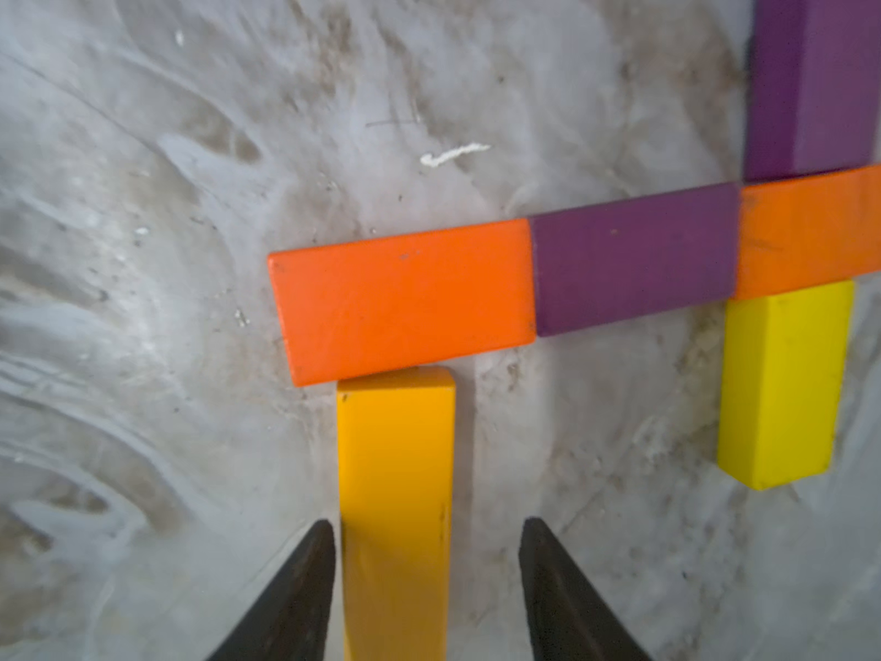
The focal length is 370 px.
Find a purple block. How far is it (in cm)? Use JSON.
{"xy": [819, 79], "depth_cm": 9.3}
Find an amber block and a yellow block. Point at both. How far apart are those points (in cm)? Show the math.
Amber block: at (394, 486), depth: about 9.5 cm
Yellow block: at (783, 383), depth: about 11.2 cm
Gap in the image plane: about 11.9 cm
Depth gap = 11.2 - 9.5 = 1.7 cm
Distance = sqrt(gap in the image plane^2 + depth gap^2) = sqrt(11.9^2 + 1.7^2) = 12.0 cm
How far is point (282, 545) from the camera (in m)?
0.109
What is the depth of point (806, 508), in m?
0.147
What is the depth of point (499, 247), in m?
0.088
